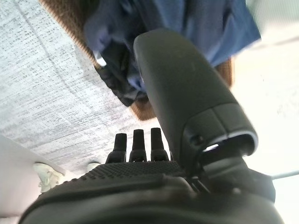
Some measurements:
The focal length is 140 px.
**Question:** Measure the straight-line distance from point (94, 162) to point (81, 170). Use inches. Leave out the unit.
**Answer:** 6

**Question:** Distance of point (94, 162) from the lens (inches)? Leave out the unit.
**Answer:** 40

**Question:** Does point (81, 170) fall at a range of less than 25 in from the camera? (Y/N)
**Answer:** N

